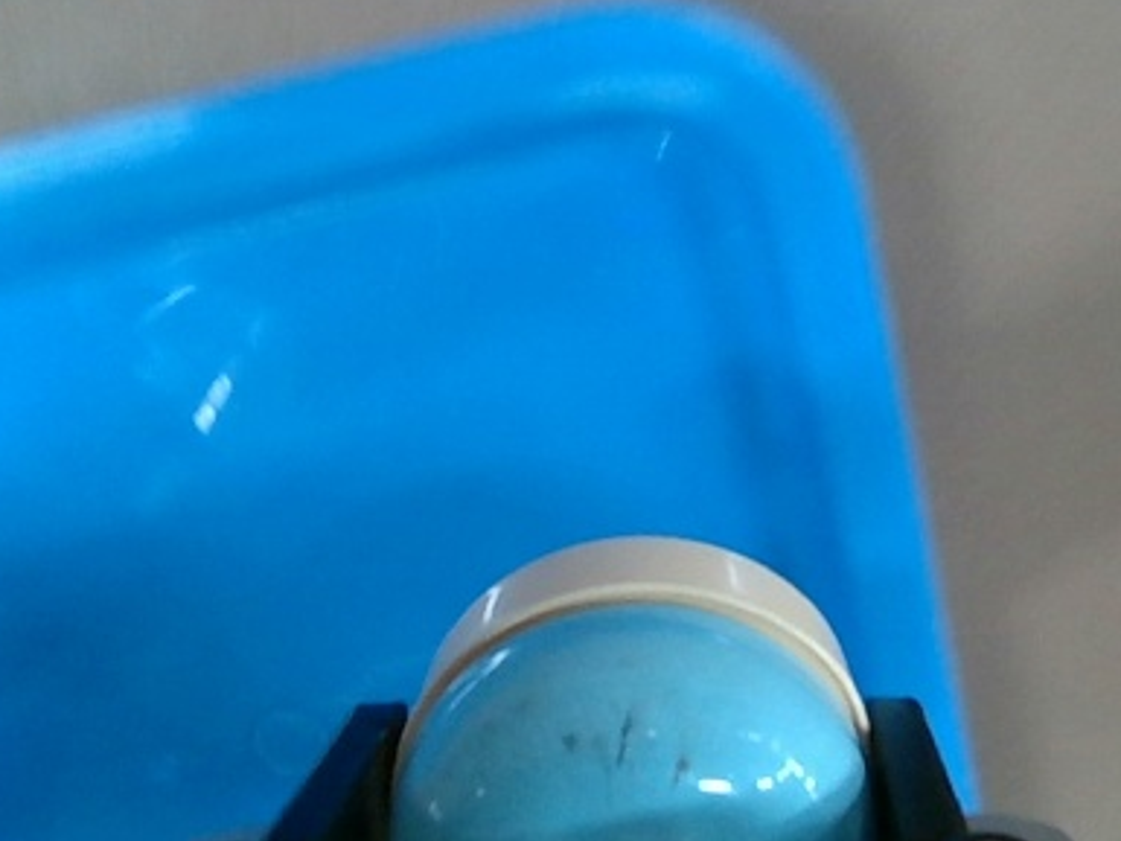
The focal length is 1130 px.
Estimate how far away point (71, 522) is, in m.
0.218
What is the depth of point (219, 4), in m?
0.191
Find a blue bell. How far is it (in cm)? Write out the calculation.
Location: (636, 801)
Edge pixels: (394, 782), (869, 782)
Size in pixels = 869 - 394 = 475 px
True size ≈ 5.5 cm
Depth = focal length * true size / size in pixels = 1130 * 5.5 / 475 = 13.1 cm
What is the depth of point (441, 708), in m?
0.133
